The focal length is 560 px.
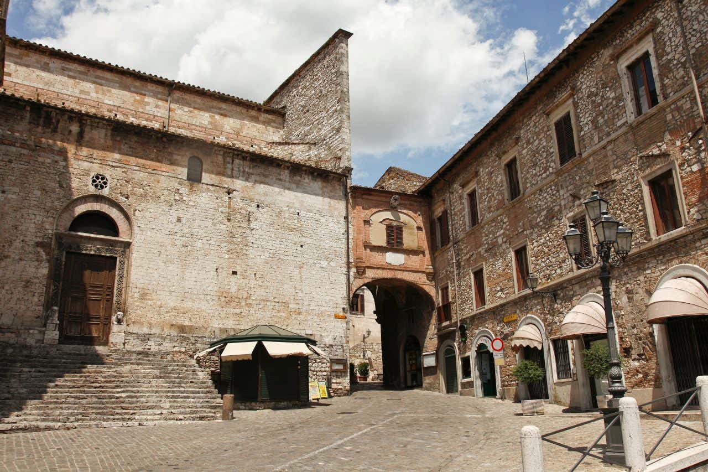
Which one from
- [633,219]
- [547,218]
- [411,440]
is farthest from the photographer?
[547,218]

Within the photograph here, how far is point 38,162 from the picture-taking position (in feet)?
56.0

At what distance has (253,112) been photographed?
24.9 m

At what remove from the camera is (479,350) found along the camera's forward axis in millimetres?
20297

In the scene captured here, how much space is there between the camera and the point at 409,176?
2919 centimetres

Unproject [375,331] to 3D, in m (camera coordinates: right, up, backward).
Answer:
(1.49, -6.69, -39.19)

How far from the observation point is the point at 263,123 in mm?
25156

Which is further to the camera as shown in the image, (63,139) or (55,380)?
(63,139)

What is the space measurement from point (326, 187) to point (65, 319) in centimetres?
1036

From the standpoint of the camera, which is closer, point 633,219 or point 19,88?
point 633,219

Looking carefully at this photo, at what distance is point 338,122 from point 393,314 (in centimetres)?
974

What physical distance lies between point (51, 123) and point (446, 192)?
14656 mm

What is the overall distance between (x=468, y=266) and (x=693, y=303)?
417 inches

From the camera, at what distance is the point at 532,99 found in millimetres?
18047

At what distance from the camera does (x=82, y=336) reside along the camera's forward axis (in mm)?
16500

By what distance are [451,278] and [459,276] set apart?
0.54 metres

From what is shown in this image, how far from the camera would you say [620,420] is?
728 centimetres

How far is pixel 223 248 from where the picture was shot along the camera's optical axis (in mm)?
19359

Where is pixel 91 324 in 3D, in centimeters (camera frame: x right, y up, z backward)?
(-783, -264, -1673)

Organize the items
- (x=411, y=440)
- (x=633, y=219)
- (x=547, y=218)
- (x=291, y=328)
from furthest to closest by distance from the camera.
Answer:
(x=291, y=328), (x=547, y=218), (x=633, y=219), (x=411, y=440)

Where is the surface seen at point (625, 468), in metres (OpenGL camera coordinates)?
(3.43, -2.94, -7.08)

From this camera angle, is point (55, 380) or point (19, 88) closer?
point (55, 380)

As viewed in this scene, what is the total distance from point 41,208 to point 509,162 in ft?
49.3
